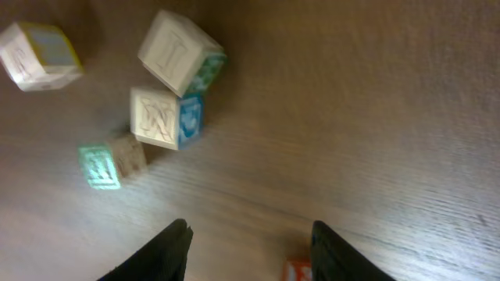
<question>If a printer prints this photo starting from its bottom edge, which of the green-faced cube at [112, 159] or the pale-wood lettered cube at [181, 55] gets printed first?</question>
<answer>the green-faced cube</answer>
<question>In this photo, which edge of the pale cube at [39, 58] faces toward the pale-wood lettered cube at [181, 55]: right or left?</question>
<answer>right</answer>
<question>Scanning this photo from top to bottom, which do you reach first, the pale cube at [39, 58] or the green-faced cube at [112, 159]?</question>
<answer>the pale cube</answer>
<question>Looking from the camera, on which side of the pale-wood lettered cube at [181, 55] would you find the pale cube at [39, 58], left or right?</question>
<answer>left</answer>
